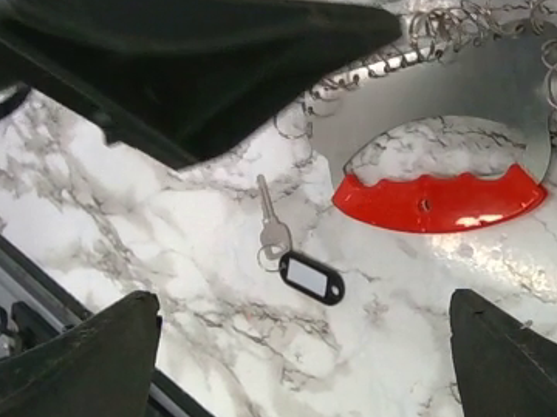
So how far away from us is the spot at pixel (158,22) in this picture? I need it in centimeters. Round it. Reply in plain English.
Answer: The spot at pixel (158,22) appears at a camera distance of 15 cm.
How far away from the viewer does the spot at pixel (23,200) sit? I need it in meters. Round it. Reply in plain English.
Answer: The camera is separated from the spot at pixel (23,200) by 0.62 m.
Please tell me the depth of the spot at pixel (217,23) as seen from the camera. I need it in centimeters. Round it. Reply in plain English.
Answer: The range from the camera to the spot at pixel (217,23) is 16 cm.
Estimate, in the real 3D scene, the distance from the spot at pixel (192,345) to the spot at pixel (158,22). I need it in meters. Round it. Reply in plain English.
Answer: The distance of the spot at pixel (192,345) from the spot at pixel (158,22) is about 0.34 m.
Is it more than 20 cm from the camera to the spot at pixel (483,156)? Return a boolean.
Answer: True
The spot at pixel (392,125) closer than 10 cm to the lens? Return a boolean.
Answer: False
